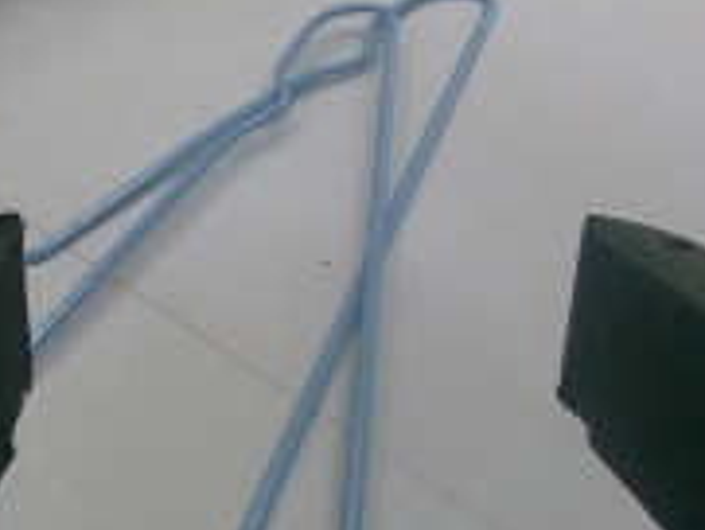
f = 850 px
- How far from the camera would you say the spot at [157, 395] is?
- It's roughly 224 mm from the lens.
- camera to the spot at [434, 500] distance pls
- Roughly 209 mm.
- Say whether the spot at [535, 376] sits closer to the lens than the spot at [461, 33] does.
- Yes
